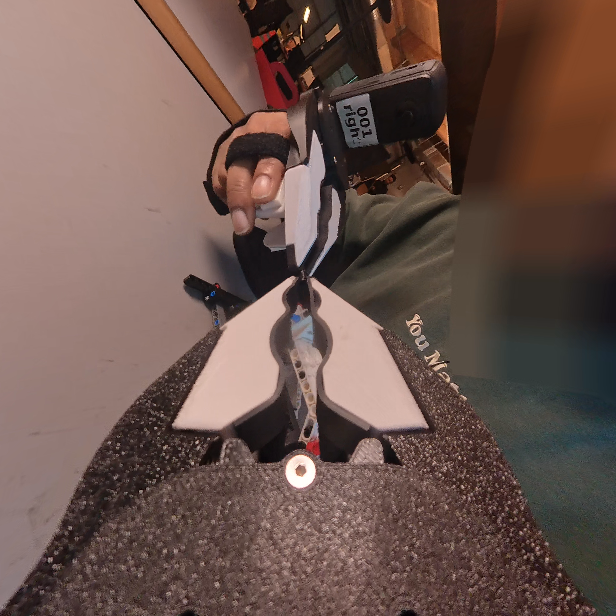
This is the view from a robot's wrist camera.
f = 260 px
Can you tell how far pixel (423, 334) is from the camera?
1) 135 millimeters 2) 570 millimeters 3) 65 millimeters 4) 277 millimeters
4
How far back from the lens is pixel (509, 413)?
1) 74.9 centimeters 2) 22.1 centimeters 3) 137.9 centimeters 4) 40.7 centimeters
2
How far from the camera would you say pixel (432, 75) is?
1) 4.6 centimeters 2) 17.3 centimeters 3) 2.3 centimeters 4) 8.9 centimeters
2
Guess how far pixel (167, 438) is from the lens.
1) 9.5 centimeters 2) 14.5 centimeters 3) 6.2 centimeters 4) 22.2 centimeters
3
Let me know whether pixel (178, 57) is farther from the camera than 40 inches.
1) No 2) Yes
1
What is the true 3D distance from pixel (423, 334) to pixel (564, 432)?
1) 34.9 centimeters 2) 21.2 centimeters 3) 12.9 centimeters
3
